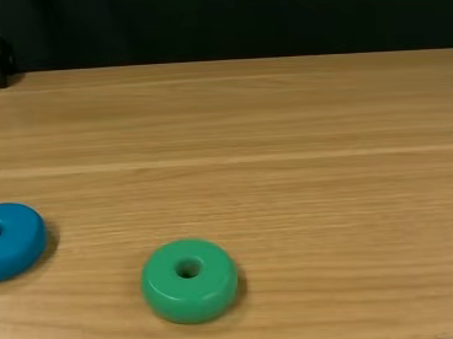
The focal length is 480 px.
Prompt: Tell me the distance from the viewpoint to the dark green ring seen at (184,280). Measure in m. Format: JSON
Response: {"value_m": 0.278}

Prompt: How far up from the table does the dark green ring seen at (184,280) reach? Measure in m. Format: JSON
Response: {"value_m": 0.021}

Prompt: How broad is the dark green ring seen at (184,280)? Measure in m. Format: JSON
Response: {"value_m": 0.055}

